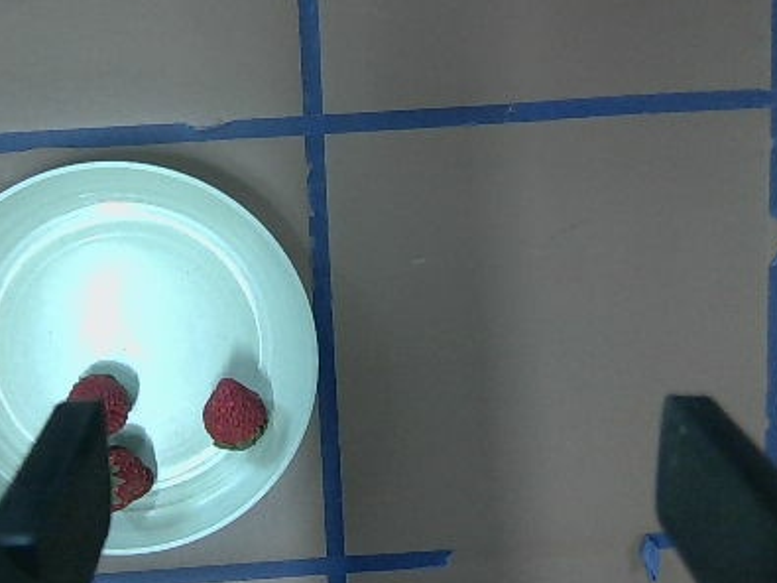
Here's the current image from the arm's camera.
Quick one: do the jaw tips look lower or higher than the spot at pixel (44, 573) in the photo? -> Higher
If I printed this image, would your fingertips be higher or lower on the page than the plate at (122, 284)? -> Lower
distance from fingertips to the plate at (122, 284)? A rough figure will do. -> About 13 inches
